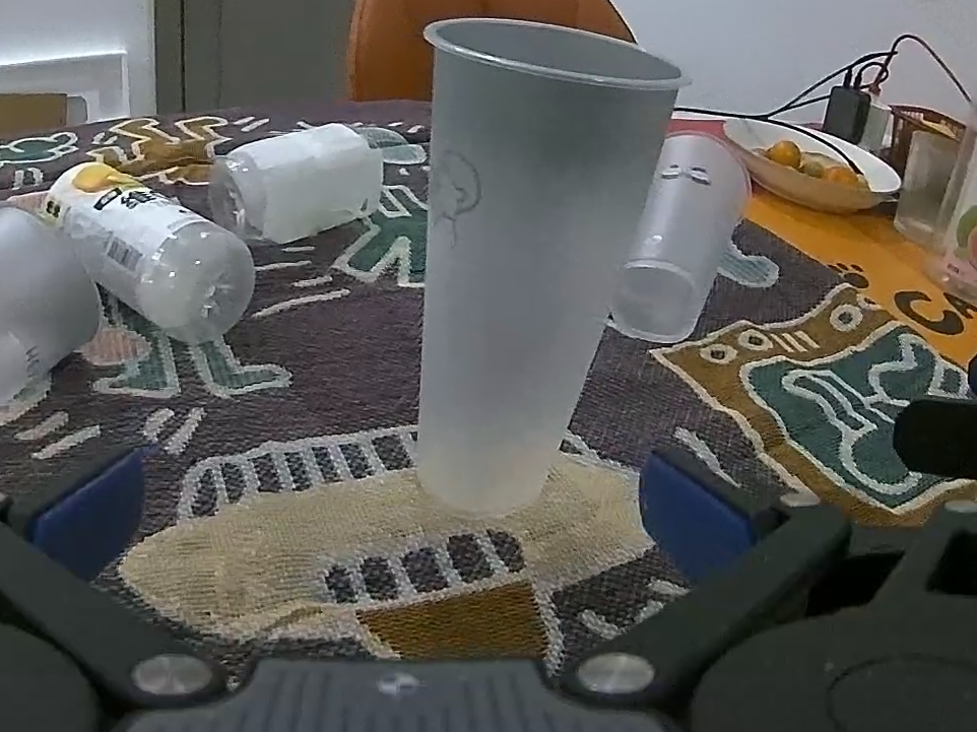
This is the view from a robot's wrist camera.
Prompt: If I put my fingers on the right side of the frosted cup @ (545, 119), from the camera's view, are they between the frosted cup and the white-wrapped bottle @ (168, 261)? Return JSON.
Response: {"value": "no"}

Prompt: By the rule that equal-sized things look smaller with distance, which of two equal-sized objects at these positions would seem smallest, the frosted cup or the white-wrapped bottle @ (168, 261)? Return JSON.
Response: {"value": "the white-wrapped bottle"}

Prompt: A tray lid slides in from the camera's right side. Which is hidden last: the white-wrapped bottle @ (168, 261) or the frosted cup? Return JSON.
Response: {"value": "the white-wrapped bottle"}

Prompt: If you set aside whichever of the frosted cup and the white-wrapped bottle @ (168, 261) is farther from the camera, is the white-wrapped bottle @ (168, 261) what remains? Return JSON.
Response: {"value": "no"}

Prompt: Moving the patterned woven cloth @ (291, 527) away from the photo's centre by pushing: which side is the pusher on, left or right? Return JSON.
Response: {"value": "right"}

